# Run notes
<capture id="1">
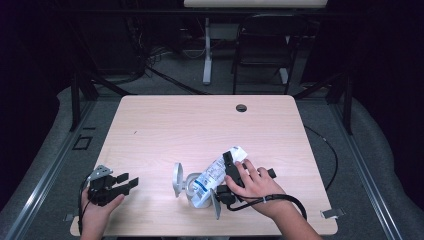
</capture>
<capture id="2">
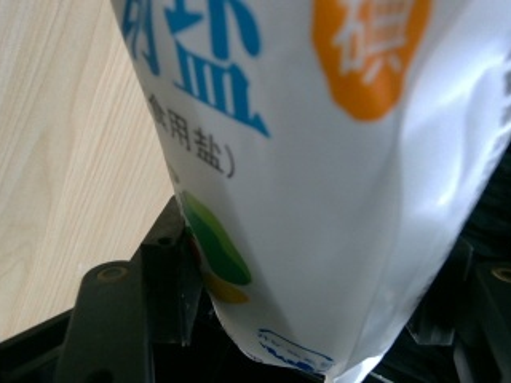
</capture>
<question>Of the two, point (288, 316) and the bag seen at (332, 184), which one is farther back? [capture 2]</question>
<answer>point (288, 316)</answer>
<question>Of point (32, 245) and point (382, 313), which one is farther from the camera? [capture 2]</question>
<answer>point (32, 245)</answer>
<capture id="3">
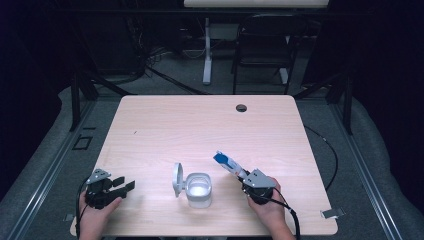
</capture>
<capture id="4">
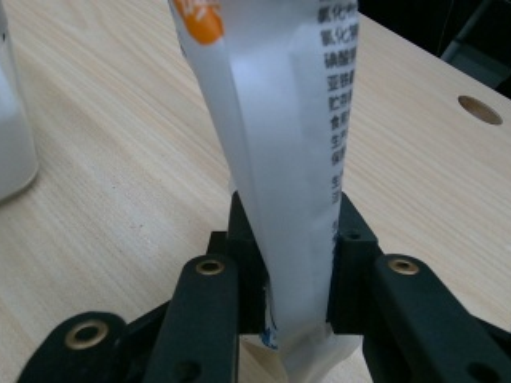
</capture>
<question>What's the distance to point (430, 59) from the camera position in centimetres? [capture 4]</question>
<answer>41.5</answer>
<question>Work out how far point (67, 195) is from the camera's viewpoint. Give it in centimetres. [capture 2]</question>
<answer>23.9</answer>
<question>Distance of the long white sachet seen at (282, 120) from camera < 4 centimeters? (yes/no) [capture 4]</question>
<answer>No.</answer>
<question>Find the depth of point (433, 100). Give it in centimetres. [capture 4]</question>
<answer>33.7</answer>
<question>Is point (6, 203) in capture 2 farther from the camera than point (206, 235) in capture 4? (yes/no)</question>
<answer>Yes.</answer>
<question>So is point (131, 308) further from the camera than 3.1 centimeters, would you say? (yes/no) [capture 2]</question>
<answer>Yes.</answer>
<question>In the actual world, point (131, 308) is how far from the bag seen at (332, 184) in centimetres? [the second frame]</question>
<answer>4.0</answer>
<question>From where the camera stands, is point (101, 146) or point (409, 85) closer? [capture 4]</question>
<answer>point (101, 146)</answer>
